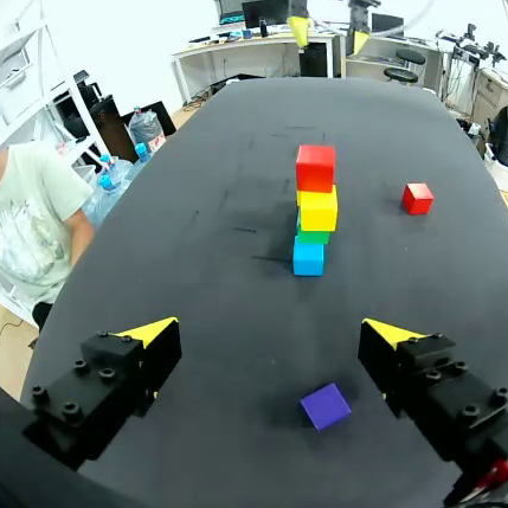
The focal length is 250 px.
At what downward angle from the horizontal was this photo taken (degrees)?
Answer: 54
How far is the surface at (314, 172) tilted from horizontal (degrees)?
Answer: 77
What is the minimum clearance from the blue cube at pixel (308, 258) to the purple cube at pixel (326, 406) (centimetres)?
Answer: 11
